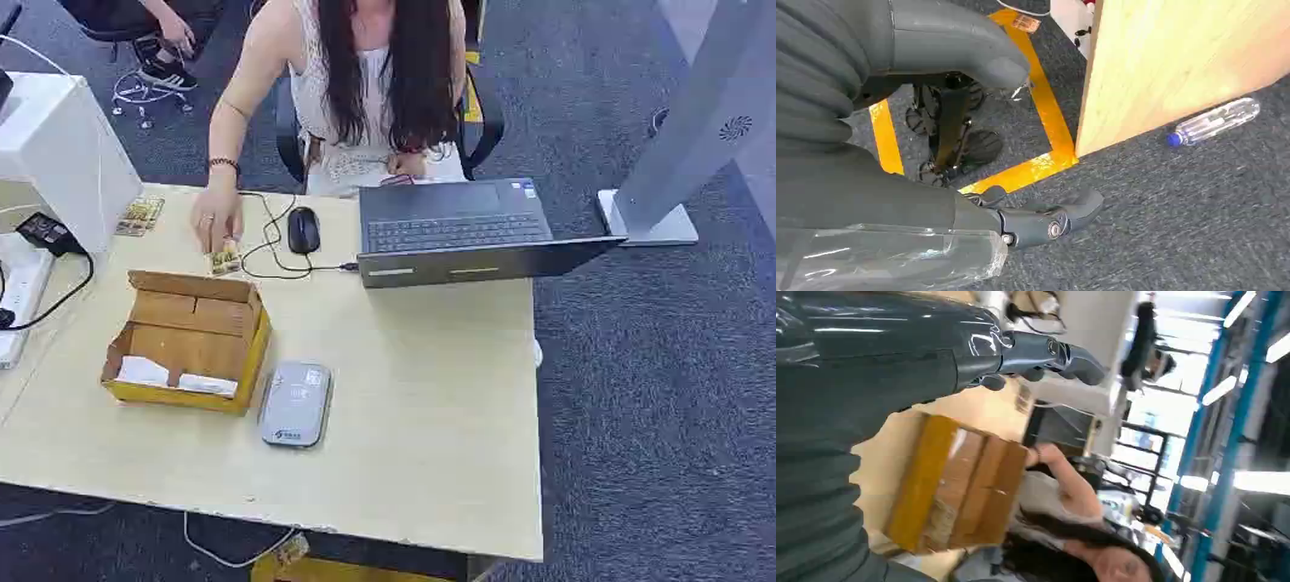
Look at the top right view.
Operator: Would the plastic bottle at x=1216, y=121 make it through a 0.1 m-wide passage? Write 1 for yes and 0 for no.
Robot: 1
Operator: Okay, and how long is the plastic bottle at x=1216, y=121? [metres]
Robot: 0.269 m
